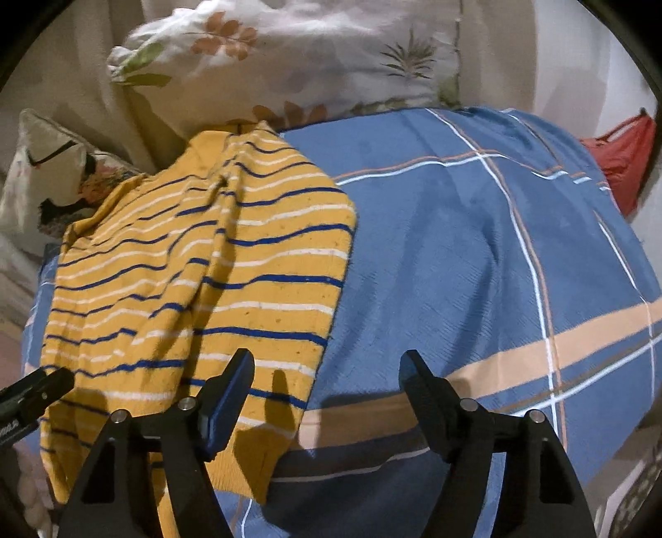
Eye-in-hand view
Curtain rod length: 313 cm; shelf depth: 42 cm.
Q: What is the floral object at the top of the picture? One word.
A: Pillow
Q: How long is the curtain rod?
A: The curtain rod is 313 cm long.
Q: Say how far the point located at (x=476, y=247) is from the point at (x=315, y=453).
A: 18.0 cm.
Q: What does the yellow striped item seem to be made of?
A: It seems to be made of soft knitted fabric.
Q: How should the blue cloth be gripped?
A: Pinch a raised fold gently.
